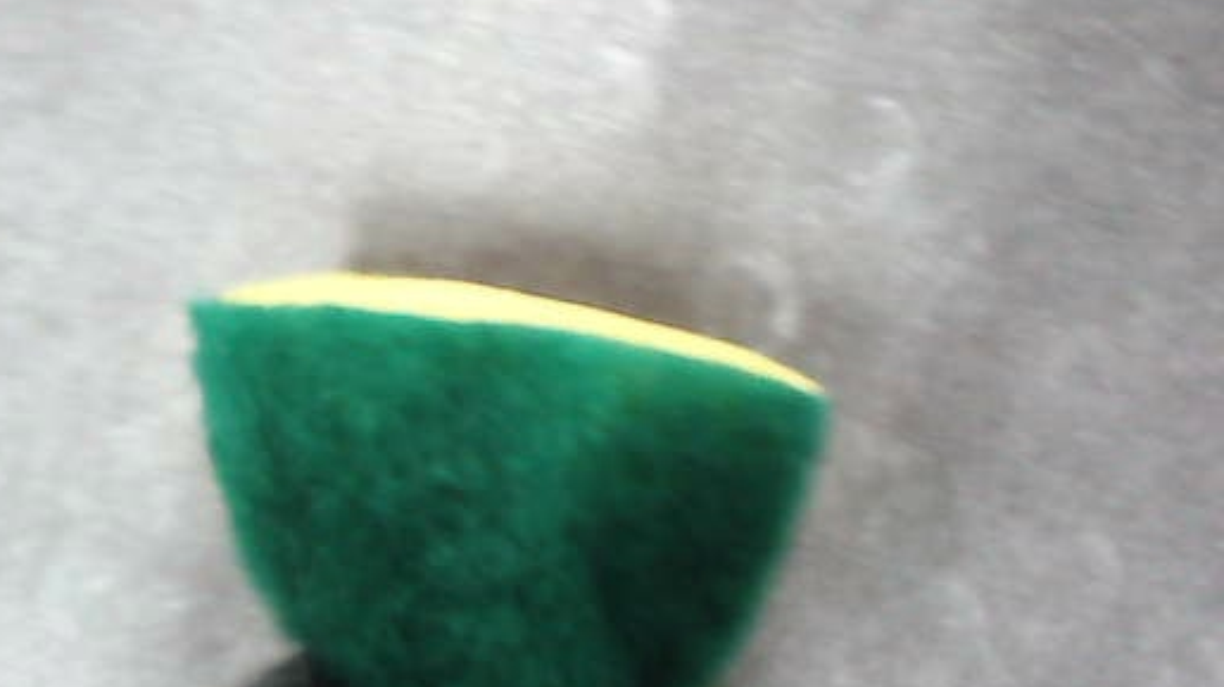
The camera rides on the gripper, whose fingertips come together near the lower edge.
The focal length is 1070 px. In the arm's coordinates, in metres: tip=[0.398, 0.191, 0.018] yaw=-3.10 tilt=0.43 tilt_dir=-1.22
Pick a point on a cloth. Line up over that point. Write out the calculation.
Cloth: at (509, 614)
Going straight down, the gripper lands at: (481, 674)
Gap right in the picture ≈ 0.005 m
Gap up in the picture ≈ 0.010 m
Picture right, in the arm's axes = (cos(yaw), sin(yaw)) = (cos(-3.10), sin(-3.10)) = (-0.999, -0.042)
Picture up, in the arm's axes = (-sin(yaw), cos(yaw)) = (0.042, -0.999)
Move = gap right × picture right + gap up × picture up = 0.005 × (-0.999, -0.042) + 0.010 × (0.042, -0.999) = (-0.005, -0.010) m
Target = tip + move = (0.398, 0.191) + (-0.005, -0.010) = (0.393, 0.181) m
Distance to move = √((-0.005)² + (-0.010)²) = 0.011 m
Lined up before the move (within 0.02 m)? 0.011 < 0.02, so yes
